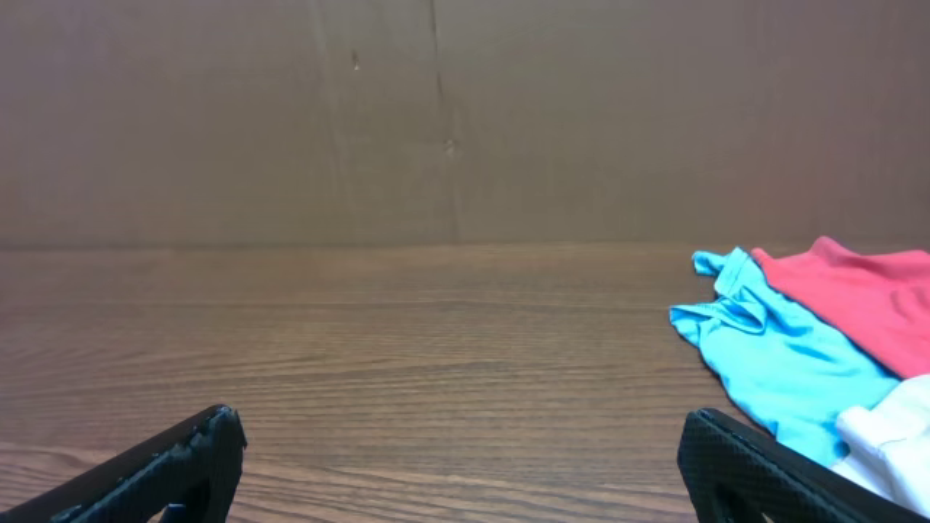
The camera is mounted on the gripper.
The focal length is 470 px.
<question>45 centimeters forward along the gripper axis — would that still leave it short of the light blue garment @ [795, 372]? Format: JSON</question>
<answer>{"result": false}</answer>
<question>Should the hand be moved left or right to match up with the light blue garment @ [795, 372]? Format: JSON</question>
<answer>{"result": "right"}</answer>
